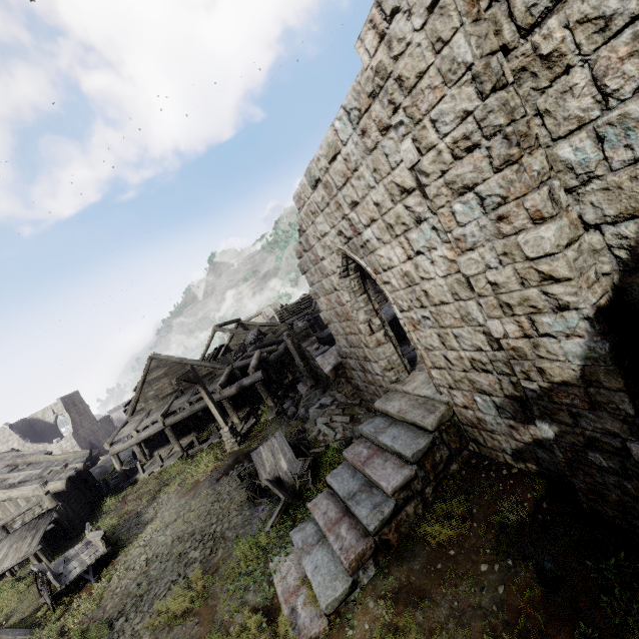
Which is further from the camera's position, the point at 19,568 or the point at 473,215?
the point at 19,568

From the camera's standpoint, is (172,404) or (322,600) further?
(172,404)

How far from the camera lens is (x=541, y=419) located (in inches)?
181

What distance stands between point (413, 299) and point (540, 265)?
295cm

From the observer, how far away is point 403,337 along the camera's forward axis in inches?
498

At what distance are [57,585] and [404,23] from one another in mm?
17257

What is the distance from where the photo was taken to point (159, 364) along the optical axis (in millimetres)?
21562

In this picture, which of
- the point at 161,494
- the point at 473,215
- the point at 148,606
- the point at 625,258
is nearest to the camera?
the point at 625,258

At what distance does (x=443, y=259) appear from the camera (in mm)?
5141

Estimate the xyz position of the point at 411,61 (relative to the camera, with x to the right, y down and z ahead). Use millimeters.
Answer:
(1011, -2845, 3535)

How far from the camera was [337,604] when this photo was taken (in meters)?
5.95

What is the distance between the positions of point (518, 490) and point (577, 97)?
6.05 m

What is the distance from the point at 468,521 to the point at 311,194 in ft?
24.7

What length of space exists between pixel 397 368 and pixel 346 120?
20.3ft

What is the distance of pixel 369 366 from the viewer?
9985 mm

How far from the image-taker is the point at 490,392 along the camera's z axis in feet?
19.0

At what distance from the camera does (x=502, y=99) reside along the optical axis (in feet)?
10.1

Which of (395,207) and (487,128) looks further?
(395,207)

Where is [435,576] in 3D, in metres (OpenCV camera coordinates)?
(1.98, 4.40, 5.49)

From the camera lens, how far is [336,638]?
566cm

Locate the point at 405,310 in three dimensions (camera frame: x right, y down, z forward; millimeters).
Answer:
(1816, -181, 6797)

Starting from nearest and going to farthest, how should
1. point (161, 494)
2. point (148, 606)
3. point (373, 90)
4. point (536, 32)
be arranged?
point (536, 32)
point (373, 90)
point (148, 606)
point (161, 494)

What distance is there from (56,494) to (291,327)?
939 inches
